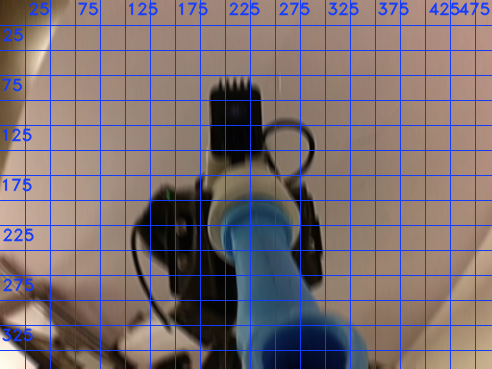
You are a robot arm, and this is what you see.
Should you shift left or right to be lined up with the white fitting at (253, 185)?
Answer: Left.
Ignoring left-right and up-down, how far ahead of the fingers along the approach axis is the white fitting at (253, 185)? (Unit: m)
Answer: 0.058 m.
